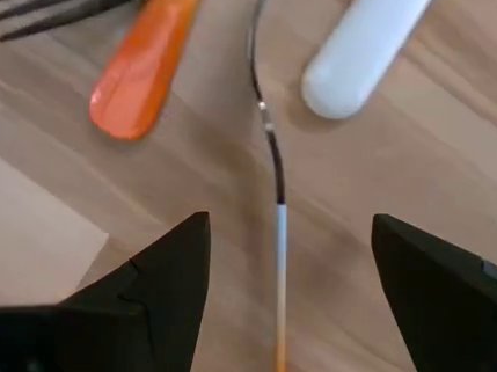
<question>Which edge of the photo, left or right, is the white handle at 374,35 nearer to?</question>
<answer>Right</answer>
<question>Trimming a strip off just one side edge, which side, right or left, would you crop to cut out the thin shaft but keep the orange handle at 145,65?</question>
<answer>Right</answer>
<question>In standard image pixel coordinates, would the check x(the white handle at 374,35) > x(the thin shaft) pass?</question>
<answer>Yes</answer>
